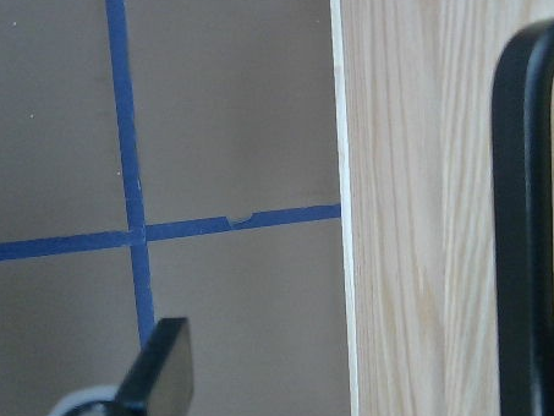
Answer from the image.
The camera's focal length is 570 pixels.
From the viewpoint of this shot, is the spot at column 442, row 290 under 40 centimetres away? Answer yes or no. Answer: Yes
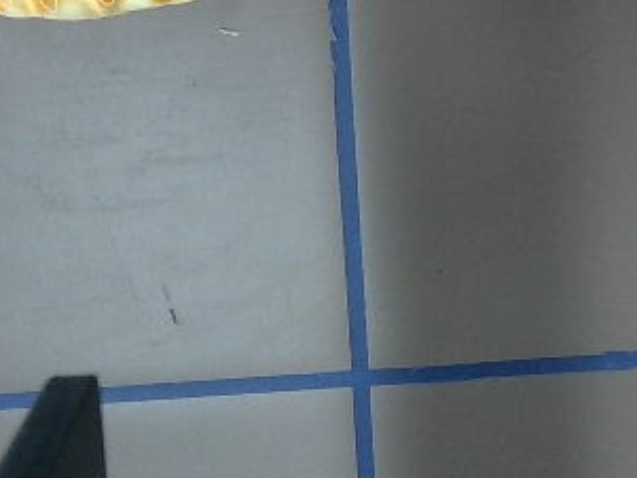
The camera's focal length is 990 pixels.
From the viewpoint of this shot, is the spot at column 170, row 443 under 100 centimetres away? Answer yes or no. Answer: Yes
